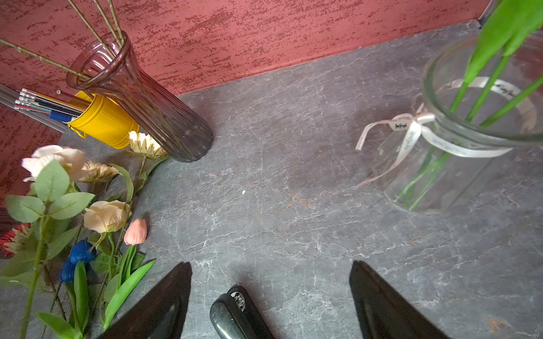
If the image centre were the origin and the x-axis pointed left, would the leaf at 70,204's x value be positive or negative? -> positive
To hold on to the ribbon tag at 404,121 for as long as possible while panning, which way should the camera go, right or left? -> right
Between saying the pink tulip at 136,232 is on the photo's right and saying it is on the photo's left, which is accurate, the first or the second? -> the second
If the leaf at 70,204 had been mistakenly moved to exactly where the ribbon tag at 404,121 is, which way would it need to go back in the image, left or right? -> left
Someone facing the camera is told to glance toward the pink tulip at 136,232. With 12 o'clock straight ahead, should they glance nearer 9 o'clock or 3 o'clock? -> 3 o'clock
